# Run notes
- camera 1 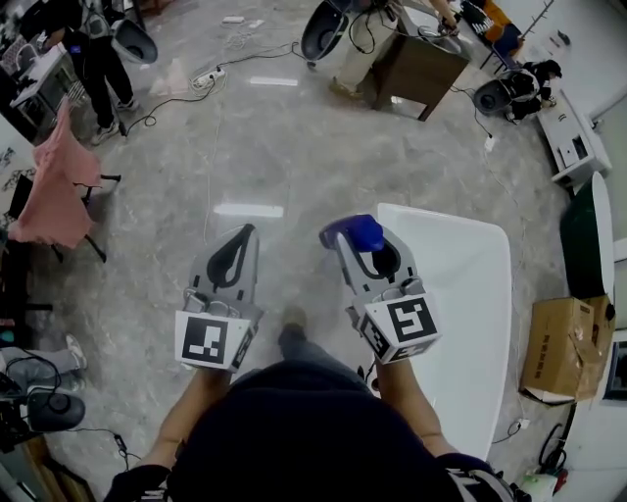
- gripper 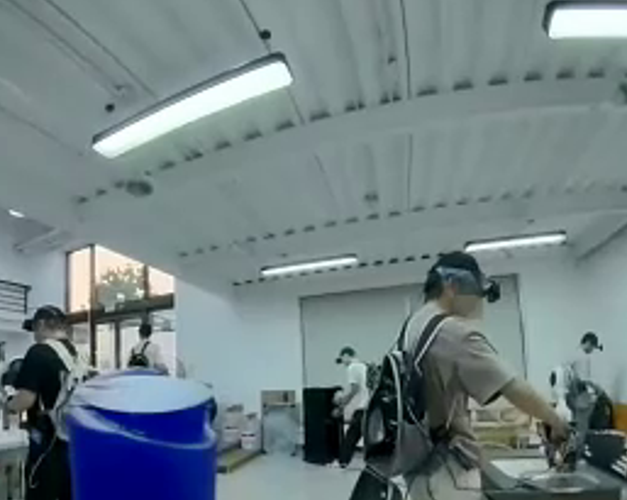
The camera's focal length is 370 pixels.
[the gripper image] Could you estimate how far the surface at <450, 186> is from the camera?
approximately 12.9 ft
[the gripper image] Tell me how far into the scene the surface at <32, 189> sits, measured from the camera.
approximately 8.3 ft
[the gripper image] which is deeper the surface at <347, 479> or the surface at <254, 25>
the surface at <347, 479>
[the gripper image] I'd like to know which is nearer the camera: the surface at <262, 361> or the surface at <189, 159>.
the surface at <189, 159>
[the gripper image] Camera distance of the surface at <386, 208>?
approximately 14.1 ft
